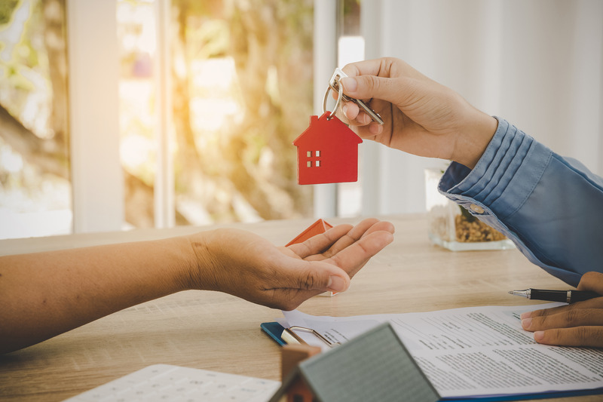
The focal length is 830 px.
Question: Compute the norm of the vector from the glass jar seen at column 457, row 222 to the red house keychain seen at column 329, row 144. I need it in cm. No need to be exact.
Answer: 24

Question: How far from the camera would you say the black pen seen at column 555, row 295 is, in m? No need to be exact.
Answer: 0.68

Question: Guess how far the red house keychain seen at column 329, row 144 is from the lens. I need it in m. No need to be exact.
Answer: 0.73

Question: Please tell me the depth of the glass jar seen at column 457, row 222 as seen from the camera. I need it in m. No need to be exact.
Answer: 0.91

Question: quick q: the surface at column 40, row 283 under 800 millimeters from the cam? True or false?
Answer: True

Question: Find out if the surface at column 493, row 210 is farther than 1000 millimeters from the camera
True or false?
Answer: False

